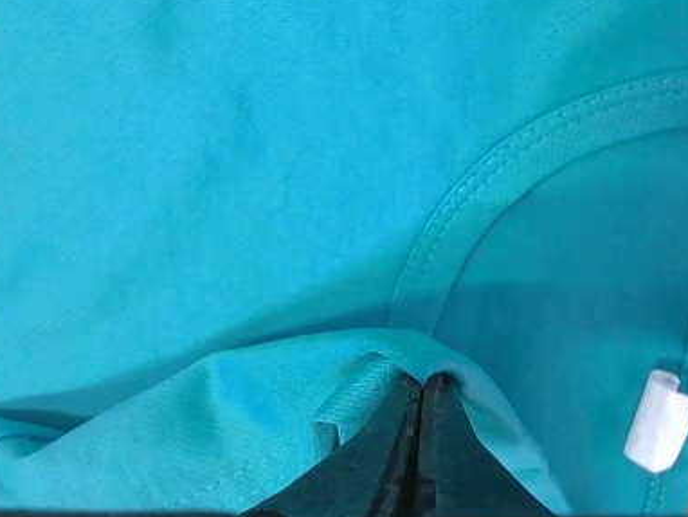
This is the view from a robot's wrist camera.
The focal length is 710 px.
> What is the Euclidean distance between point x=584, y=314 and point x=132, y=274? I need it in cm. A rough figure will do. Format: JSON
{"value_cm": 12}
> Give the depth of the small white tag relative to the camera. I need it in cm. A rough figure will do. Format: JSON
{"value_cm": 18}
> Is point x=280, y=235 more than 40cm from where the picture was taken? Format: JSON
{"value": false}
